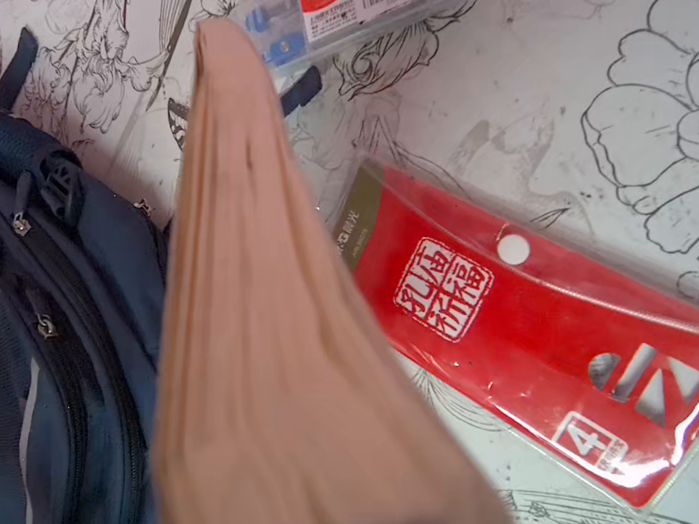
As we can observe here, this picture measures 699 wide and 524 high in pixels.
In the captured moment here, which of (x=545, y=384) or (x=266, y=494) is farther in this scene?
(x=545, y=384)

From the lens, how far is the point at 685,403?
0.733 ft

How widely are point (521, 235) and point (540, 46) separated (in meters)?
0.08

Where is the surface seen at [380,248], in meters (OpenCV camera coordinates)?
(0.013, -0.007, 0.261)

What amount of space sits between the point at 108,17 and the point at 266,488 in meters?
0.35

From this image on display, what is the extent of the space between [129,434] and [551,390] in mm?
205

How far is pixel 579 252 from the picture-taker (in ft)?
0.76

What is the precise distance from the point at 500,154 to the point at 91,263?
0.782 feet

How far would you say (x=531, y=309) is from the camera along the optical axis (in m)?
0.24

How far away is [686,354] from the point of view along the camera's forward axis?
0.723ft

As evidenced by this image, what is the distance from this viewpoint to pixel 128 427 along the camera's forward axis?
0.26m

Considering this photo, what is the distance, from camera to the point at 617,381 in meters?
0.23

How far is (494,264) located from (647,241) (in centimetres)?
5.5

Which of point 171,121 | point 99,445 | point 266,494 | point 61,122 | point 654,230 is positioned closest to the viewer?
point 266,494

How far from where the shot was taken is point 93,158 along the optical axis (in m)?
0.35

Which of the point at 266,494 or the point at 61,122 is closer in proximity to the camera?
the point at 266,494

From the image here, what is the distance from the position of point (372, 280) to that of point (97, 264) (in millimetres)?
171

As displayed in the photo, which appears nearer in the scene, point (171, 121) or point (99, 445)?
point (99, 445)

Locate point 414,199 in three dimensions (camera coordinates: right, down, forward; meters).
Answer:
(0.029, -0.029, 0.251)

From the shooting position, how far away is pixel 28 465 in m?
0.27

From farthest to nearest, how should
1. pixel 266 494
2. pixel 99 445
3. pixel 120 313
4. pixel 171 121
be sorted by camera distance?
pixel 171 121
pixel 120 313
pixel 99 445
pixel 266 494

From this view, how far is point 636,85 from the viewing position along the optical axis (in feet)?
0.72

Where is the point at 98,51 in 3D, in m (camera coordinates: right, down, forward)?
(-0.187, -0.148, 0.331)
